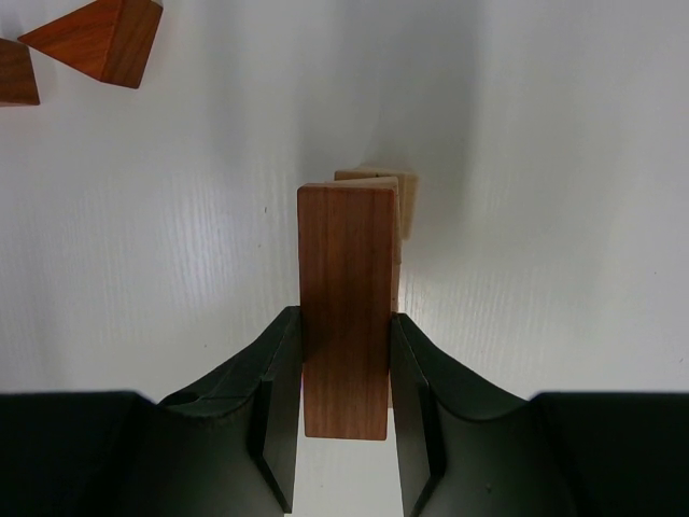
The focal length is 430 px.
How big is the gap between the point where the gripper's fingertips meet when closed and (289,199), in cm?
9.8

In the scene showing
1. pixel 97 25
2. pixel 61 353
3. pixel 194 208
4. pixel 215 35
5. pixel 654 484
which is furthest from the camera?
pixel 61 353

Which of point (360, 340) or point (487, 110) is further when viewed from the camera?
point (487, 110)

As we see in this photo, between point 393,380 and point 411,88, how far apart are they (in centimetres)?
14.0

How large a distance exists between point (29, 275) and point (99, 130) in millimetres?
102

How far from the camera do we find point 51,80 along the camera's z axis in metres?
0.219

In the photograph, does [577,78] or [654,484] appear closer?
[654,484]

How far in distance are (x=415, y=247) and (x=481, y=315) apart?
0.053 m

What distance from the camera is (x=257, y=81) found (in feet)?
0.685

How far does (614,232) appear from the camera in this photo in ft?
0.692

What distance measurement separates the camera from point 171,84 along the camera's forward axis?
0.213 m

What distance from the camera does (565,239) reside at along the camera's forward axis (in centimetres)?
21.5

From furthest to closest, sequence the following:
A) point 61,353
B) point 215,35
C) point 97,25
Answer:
point 61,353 → point 215,35 → point 97,25

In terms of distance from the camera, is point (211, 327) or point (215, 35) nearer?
point (215, 35)

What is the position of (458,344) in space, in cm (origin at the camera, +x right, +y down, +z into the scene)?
(5.9, 4.5, 23.6)

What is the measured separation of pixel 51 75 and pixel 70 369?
17.4 cm

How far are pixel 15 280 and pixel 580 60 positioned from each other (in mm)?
331

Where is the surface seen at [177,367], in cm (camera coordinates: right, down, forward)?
(-10.8, 6.4, 25.9)

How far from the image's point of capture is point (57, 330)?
0.854 feet

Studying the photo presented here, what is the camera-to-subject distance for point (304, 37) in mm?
201

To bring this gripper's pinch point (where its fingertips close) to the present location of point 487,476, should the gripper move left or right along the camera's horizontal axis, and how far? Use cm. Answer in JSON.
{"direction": "right", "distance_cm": 2.0}

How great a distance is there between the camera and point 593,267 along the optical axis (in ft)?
0.712

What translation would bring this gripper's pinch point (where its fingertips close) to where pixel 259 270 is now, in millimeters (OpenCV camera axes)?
(-49, -18, 87)

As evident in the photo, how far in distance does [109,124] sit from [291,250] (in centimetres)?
11.7

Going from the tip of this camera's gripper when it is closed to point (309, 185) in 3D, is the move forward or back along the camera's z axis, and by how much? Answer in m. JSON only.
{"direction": "back", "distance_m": 0.019}

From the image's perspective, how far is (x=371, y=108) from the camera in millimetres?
207

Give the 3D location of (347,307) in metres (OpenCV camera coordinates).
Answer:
(-0.002, 0.014, 0.136)
